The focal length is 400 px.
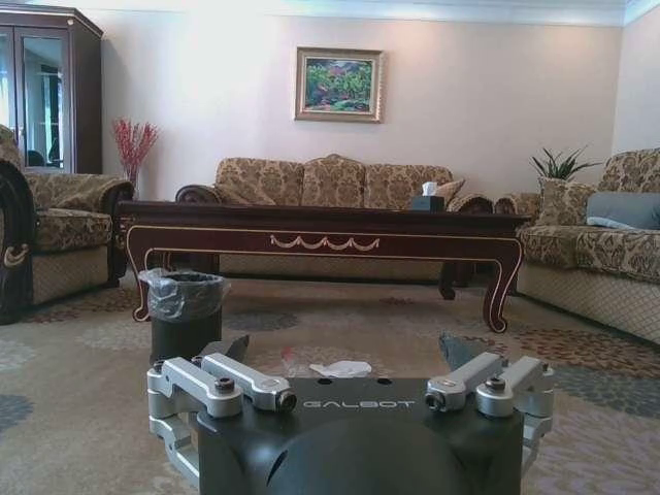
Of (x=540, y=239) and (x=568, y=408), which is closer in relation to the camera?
(x=568, y=408)

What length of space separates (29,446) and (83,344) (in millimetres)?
651

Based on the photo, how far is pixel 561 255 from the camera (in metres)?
1.989

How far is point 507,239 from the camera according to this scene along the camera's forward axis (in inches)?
66.70

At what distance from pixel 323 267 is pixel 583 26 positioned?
131.26 inches

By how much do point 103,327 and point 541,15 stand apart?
4.308 metres

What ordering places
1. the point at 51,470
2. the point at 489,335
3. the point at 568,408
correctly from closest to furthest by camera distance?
the point at 51,470 < the point at 568,408 < the point at 489,335

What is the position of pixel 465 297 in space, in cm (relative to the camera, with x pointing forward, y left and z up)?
(249.2, -87.1, -29.3)

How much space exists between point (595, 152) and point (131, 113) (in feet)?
14.221

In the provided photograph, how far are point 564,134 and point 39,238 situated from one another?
13.506 feet

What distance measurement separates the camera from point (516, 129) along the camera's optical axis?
12.174 feet

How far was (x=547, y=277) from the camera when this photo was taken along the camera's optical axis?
7.252ft

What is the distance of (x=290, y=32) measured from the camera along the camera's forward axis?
3663mm

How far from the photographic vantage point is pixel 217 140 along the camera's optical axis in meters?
3.748

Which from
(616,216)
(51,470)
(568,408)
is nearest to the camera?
(51,470)

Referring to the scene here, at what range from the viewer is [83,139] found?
3.443 m

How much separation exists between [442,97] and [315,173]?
1.404 meters

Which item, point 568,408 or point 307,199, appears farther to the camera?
point 307,199

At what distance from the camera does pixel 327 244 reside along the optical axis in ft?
5.554

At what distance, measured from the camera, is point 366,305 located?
2.194m

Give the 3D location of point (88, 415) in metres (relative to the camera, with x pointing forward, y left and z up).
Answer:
(0.920, 0.544, -0.380)

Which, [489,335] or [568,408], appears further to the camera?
[489,335]

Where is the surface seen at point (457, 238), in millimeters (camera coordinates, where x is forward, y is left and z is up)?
(1692, -556, 48)
